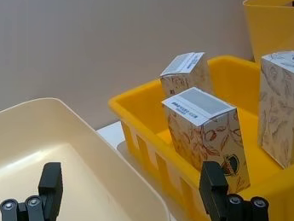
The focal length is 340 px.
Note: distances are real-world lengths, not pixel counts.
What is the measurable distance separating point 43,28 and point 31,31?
17mm

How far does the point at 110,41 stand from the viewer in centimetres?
47.8

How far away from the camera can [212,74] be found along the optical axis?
46.0cm

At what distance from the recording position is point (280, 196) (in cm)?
22.5

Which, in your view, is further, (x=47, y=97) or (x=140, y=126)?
(x=47, y=97)

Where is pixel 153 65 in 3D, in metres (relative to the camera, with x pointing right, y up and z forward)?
(0.010, 0.070, 0.522)

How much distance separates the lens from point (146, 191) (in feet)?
0.794

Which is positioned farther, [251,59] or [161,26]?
[251,59]

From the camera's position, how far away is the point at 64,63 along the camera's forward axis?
1.510 ft

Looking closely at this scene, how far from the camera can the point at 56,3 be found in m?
0.430

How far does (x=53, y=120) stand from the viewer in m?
0.457

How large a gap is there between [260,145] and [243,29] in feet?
0.890

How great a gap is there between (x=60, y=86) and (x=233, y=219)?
14.31 inches

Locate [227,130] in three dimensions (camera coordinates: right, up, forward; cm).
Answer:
(6.2, -1.5, 26.4)

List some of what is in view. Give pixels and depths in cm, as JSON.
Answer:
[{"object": "cream tub", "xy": [20, 151], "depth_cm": 45.7}]

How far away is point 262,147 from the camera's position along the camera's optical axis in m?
0.367

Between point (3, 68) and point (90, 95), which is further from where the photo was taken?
point (90, 95)

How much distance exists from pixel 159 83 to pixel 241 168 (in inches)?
7.12
